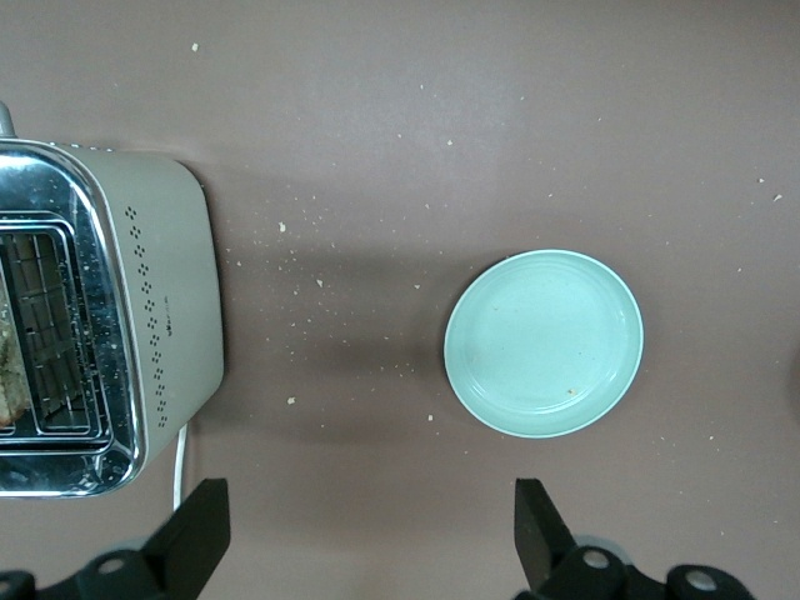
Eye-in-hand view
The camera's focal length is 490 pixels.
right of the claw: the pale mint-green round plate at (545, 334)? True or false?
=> true
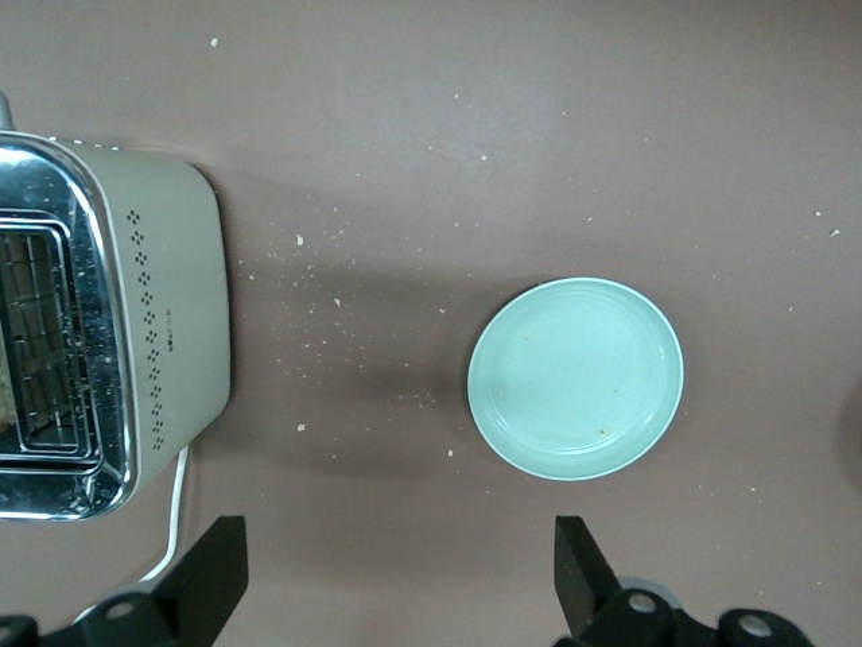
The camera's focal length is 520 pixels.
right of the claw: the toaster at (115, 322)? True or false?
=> false
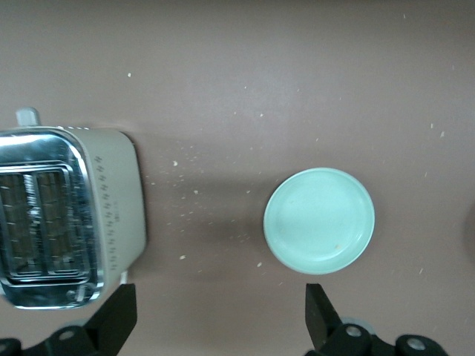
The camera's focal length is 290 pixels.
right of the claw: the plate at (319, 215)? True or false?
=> true
